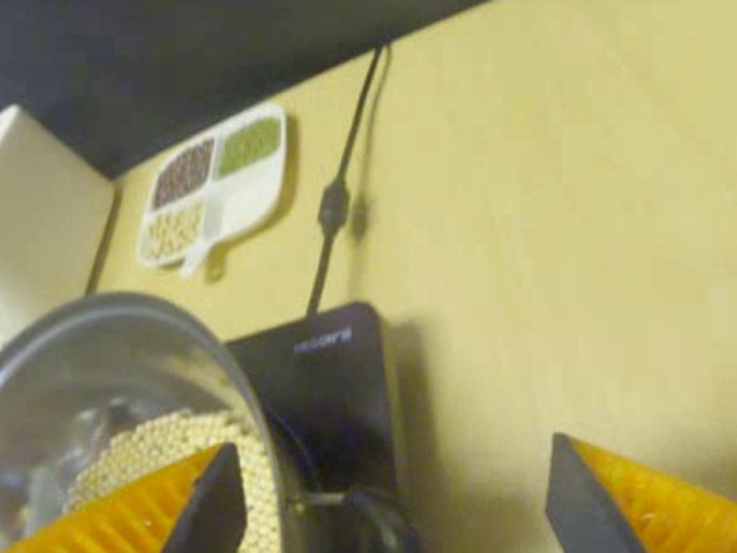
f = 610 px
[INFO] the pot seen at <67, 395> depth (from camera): 11.4 inches
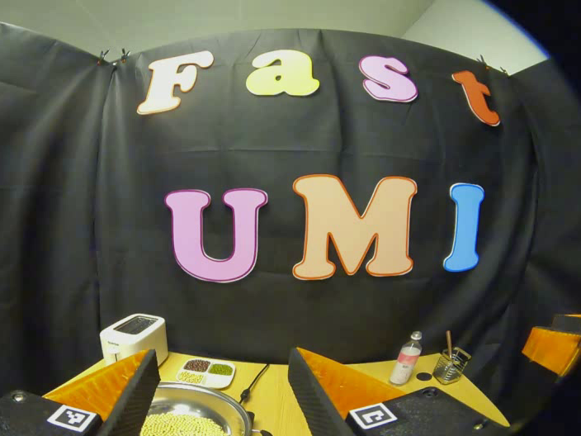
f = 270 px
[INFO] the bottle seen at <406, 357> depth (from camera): 21.8 inches
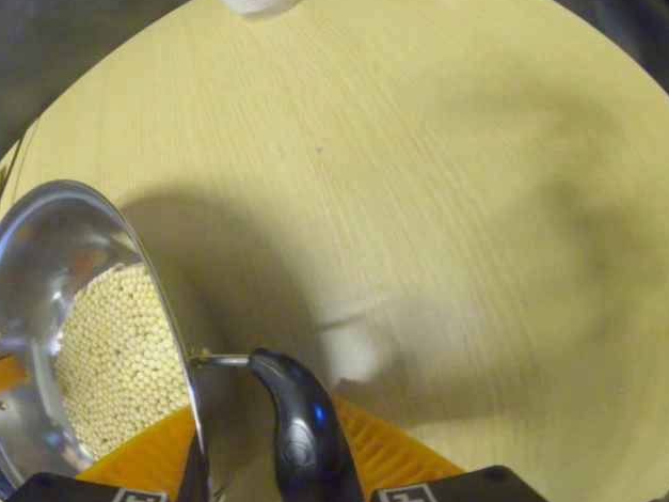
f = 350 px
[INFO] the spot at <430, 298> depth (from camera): 5.9 inches
